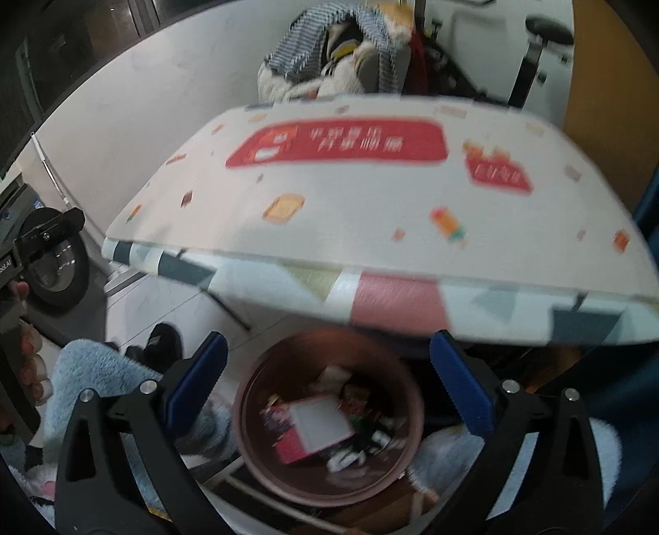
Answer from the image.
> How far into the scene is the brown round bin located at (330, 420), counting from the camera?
0.376 m
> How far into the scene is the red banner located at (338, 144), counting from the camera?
0.371 m
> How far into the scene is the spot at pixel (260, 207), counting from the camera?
0.305 m
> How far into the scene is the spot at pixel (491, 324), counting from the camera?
0.172 m
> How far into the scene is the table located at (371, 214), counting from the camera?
0.260 m
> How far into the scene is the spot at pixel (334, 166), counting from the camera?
0.330 m
